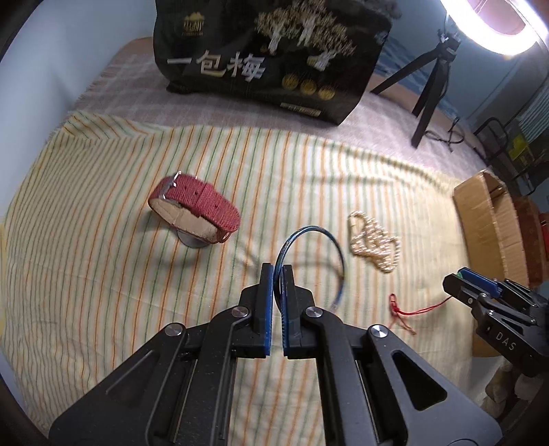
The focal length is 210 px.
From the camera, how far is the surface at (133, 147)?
Roughly 16.3 centimetres.
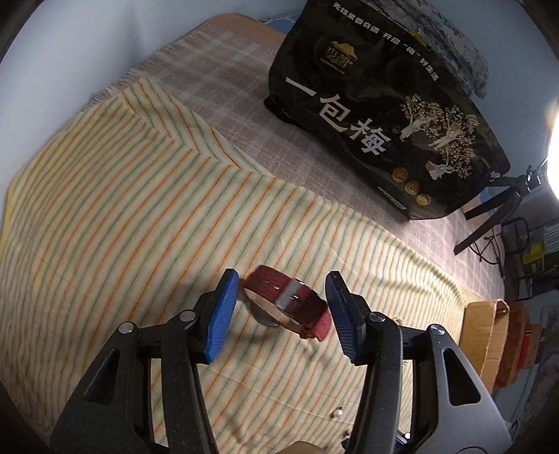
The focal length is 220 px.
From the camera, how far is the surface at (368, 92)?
Roughly 14.6 centimetres.
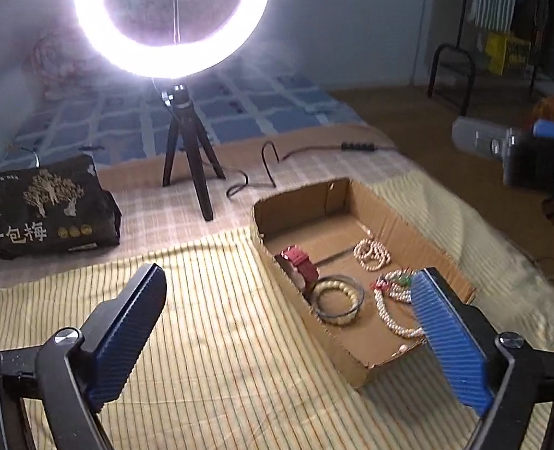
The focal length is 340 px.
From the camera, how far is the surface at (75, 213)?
Roughly 40.5 centimetres.
